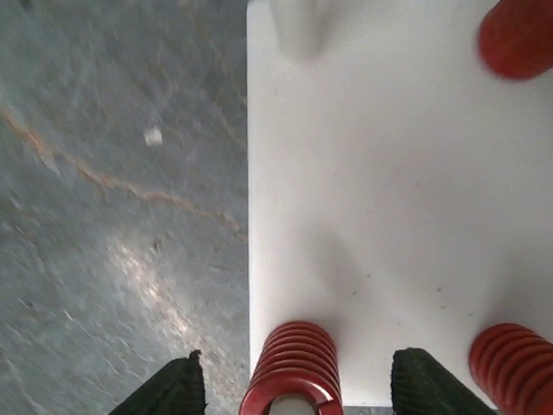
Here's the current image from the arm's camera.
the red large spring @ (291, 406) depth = 11.8 cm
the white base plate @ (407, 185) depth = 16.8 cm
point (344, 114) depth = 16.9 cm
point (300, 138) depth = 17.1 cm
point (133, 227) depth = 19.2 cm
